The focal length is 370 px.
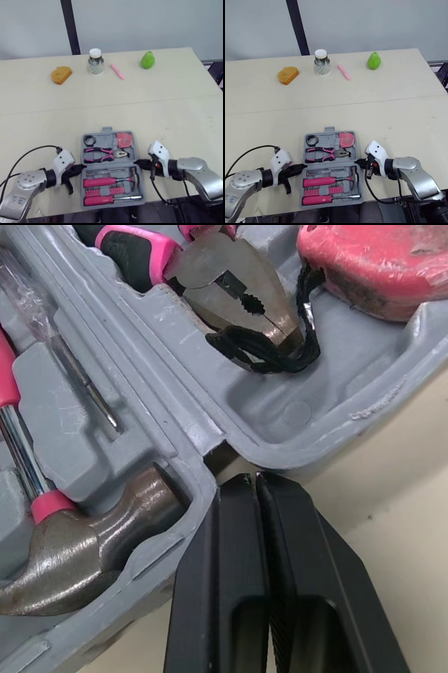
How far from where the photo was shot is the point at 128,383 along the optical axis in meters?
0.111

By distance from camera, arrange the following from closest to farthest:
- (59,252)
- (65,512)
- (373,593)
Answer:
(373,593) → (65,512) → (59,252)

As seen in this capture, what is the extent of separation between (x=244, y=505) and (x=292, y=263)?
0.274 ft

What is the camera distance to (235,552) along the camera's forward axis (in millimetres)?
65

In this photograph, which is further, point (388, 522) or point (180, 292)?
point (180, 292)

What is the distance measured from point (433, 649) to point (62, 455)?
110 mm

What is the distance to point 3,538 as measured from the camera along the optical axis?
10.9cm

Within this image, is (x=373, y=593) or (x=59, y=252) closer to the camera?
(x=373, y=593)

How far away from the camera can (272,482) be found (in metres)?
0.089

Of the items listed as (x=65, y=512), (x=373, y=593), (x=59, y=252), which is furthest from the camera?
(x=59, y=252)

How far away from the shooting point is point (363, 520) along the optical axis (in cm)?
9.4

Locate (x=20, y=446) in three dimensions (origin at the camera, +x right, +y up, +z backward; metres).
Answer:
(-0.068, 0.001, -0.121)

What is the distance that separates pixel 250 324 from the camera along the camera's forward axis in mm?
107

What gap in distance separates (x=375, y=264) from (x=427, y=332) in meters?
0.023

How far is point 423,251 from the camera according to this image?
0.296 feet

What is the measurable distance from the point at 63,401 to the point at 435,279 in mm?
111

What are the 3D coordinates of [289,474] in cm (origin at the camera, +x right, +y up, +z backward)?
(1.7, -0.6, -9.3)

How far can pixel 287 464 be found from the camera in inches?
3.40

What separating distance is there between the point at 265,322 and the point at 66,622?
3.78 inches

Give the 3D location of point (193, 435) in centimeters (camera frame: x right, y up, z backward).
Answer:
(-0.8, 0.4, -9.9)

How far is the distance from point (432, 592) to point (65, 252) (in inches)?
6.76

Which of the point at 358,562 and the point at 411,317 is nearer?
the point at 358,562

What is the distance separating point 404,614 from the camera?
3.30 inches
